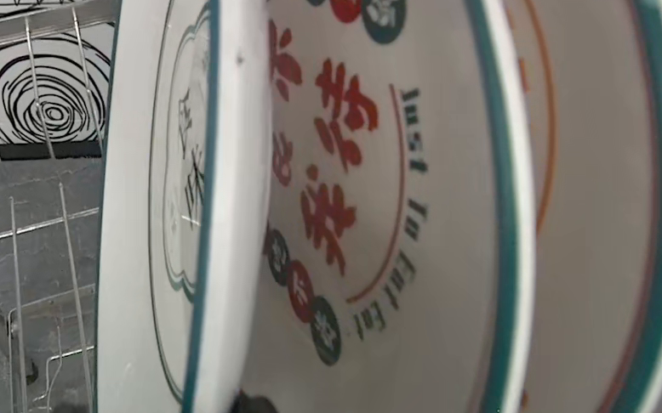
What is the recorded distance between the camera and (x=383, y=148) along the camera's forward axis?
0.123 metres

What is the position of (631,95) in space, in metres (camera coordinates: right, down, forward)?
(0.044, -0.017, 0.103)

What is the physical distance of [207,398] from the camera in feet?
0.287

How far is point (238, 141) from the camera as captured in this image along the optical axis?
84mm

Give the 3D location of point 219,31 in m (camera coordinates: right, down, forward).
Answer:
(-0.017, -0.025, 0.084)

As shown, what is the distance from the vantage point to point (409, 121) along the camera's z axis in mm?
117

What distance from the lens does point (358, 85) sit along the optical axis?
0.412ft

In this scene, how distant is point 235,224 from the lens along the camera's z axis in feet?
0.276

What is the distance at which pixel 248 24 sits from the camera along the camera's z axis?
3.32 inches

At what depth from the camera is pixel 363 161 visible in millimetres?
128

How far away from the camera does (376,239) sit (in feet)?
0.423
